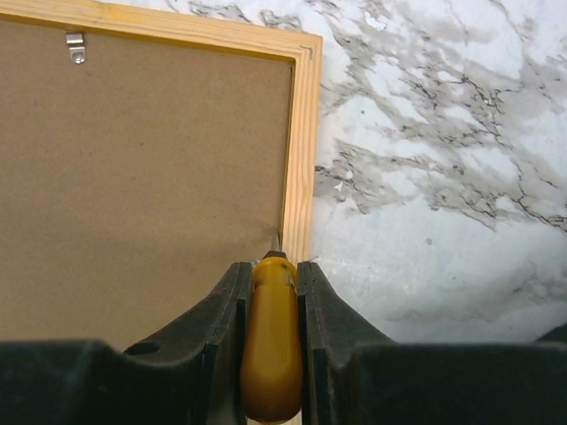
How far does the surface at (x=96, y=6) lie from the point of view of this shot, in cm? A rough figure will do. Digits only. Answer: 21
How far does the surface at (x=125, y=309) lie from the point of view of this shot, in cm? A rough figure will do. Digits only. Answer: 20
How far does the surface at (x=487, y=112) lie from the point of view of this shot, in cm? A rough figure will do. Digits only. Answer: 26
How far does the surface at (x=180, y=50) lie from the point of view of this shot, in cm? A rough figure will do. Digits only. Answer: 22
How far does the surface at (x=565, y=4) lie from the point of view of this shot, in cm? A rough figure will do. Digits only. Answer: 27
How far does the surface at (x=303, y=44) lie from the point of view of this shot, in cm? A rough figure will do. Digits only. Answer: 22
